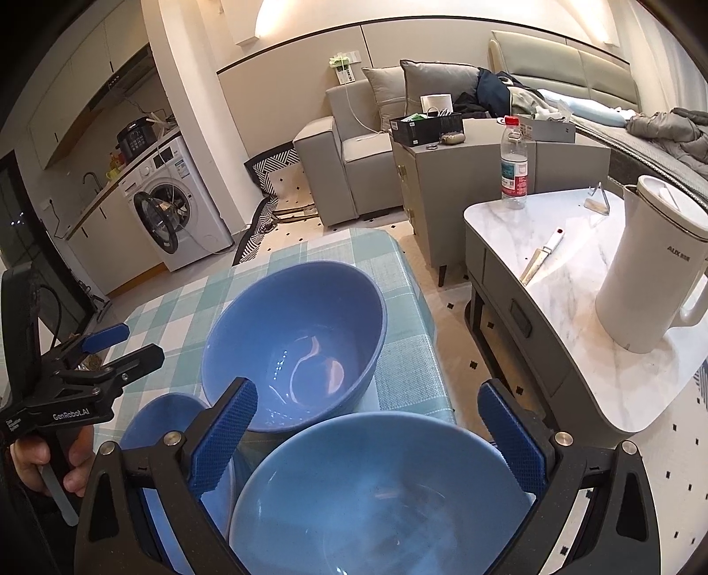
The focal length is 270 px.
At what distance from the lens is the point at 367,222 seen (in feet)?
4.48

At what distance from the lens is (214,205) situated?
141.9cm

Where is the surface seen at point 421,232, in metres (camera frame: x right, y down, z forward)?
(0.180, -0.243, 0.868)

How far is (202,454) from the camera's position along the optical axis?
0.197ft

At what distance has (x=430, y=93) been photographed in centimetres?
103.5

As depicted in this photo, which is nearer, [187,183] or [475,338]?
[475,338]

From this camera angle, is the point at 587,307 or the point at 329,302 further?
the point at 587,307

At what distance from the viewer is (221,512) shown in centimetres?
16.9

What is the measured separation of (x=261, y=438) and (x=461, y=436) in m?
0.20

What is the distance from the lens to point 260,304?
265 millimetres

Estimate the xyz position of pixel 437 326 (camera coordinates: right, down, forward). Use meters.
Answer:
(0.218, 0.066, 0.820)

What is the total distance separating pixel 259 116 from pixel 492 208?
178.2cm

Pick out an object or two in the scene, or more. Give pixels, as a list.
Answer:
- electric kettle [655, 266]

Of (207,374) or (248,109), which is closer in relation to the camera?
(207,374)

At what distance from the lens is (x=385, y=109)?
1310mm

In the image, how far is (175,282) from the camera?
1.54 m

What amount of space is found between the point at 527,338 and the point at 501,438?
42.1cm

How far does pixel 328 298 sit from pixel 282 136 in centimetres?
190.1
